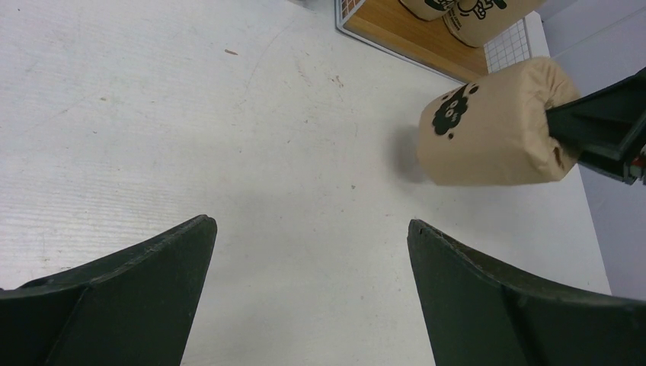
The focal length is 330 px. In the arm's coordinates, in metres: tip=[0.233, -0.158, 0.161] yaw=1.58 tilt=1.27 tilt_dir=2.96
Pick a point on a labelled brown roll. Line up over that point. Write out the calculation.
Labelled brown roll: pixel (487, 145)
Spot straight below the gripper: (221, 257)
Error right in the picture ≈ 0.175 m
Error up in the picture ≈ 0.090 m
Picture right, in the arm's axes = (cos(yaw), sin(yaw)) = (cos(1.58), sin(1.58)) = (-0.009, 1.000)
Picture up, in the arm's axes = (-sin(yaw), cos(yaw)) = (-1.000, -0.009)
Move = error right × picture right + error up × picture up = 0.175 × (-0.009, 1.000) + 0.090 × (-1.000, -0.009) = (-0.092, 0.174) m
Goal = tip + move = (0.233, -0.158) + (-0.092, 0.174) = (0.141, 0.016) m
Length of the move = √((-0.092)² + 0.174²) = 0.197 m
Lined up before moving (within 0.02 m)? 0.197 ≥ 0.02, so no
